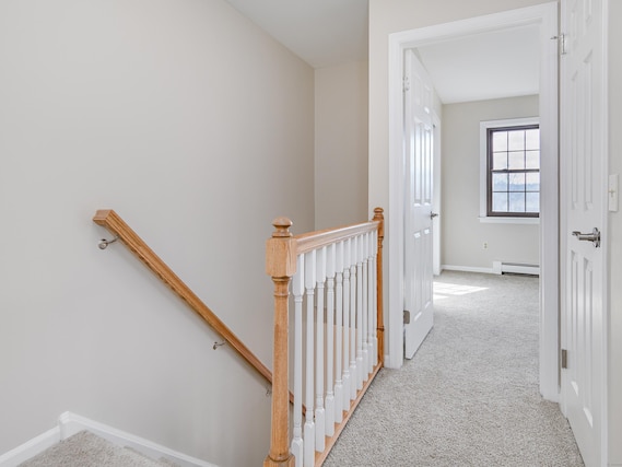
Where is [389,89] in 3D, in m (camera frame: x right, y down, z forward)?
(0.49, -0.91, 2.56)

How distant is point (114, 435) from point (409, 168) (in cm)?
221

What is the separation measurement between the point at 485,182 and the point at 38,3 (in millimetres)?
5519

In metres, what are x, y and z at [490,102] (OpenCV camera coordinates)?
(2.47, -1.81, 5.68)

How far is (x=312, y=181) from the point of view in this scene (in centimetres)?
406

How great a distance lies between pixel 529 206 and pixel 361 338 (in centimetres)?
451

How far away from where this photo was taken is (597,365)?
142 cm

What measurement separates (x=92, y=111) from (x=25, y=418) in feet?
4.33

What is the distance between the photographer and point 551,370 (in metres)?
2.18

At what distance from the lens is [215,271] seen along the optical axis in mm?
2693

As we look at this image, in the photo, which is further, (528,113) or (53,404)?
(528,113)

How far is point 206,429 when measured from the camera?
2.52 m

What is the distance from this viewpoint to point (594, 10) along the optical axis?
1477 mm

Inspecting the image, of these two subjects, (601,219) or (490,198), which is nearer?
(601,219)

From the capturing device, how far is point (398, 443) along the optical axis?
180 centimetres

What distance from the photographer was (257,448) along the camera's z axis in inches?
122

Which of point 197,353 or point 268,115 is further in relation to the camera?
point 268,115

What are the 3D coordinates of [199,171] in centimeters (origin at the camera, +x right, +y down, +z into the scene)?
(-71, -40, 254)

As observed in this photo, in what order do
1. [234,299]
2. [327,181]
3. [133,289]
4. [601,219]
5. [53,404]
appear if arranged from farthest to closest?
[327,181], [234,299], [133,289], [53,404], [601,219]

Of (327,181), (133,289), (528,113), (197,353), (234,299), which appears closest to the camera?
(133,289)

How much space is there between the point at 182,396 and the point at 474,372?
1.77 metres

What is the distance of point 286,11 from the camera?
2.91 metres

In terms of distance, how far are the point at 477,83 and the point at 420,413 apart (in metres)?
4.16
